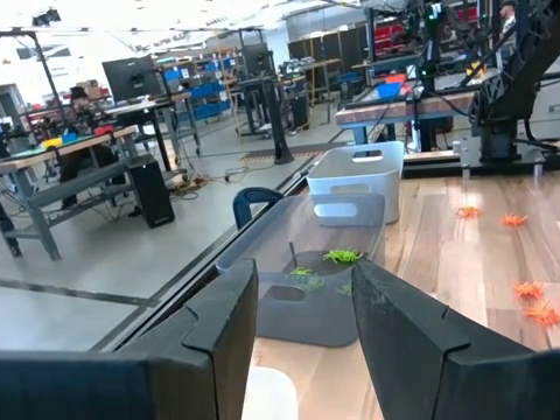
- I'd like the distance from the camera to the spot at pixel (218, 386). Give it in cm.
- around 6.0 cm
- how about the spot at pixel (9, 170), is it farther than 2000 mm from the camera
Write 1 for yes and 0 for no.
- 1
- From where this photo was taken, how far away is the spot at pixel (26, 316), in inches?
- around 90.9 in
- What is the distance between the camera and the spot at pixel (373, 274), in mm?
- around 93 mm
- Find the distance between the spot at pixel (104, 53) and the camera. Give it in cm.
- around 452.5 cm
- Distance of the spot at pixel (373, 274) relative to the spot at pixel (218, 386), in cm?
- around 4.8 cm
